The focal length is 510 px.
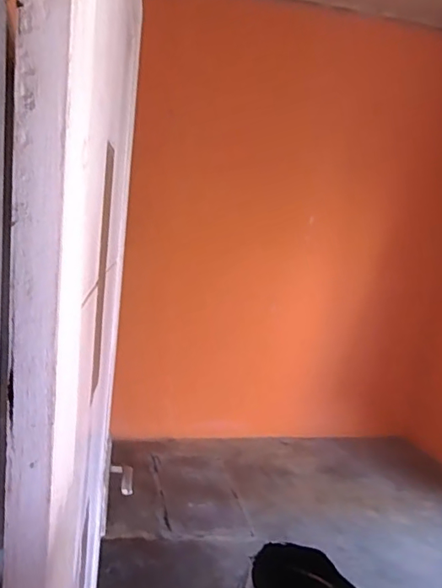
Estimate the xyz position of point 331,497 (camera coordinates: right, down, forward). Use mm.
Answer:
(546, 1050, 2611)

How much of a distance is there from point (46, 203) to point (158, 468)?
268.5 centimetres

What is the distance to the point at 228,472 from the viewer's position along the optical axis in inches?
109.99

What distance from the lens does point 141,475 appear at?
240.7 cm

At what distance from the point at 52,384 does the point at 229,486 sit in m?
2.47

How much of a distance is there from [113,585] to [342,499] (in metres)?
1.35

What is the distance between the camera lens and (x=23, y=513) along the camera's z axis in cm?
35.9

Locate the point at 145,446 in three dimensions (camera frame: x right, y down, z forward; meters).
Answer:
(-0.446, 0.880, 2.826)

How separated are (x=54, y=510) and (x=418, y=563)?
233.0 centimetres

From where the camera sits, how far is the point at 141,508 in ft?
7.54

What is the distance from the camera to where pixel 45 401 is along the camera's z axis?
0.35m

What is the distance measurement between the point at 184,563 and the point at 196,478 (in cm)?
57.0

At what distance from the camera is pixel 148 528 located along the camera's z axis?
227.7cm

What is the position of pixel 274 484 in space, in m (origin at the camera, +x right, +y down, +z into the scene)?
(0.273, 1.038, 2.723)

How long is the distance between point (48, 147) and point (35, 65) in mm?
49

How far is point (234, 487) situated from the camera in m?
2.63

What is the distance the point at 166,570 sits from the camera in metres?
2.06

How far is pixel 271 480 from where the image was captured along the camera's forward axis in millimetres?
2786
